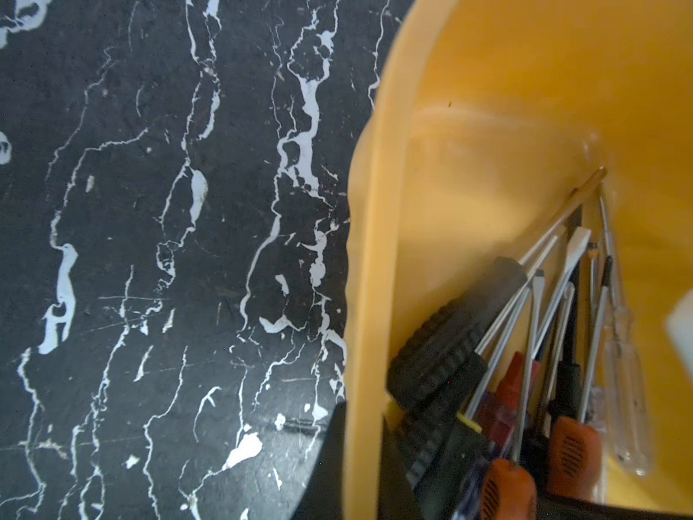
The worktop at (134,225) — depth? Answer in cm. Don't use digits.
sixteen centimetres
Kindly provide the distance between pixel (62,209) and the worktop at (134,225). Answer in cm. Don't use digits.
four centimetres
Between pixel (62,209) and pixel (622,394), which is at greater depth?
pixel (62,209)
